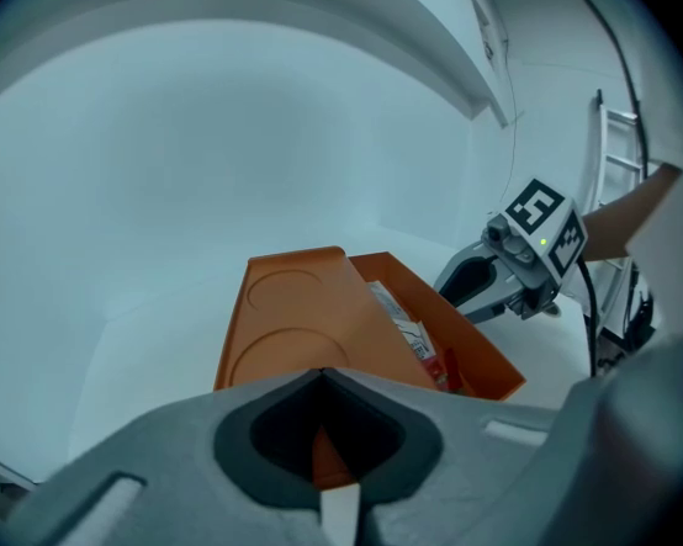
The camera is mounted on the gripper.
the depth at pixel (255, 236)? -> Maybe 39.1 cm.
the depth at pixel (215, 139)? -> Maybe 25.8 cm.
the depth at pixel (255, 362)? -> Maybe 11.7 cm.
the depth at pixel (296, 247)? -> Maybe 47.2 cm.
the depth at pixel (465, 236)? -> Maybe 131.1 cm.
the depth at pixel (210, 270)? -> Maybe 35.0 cm.
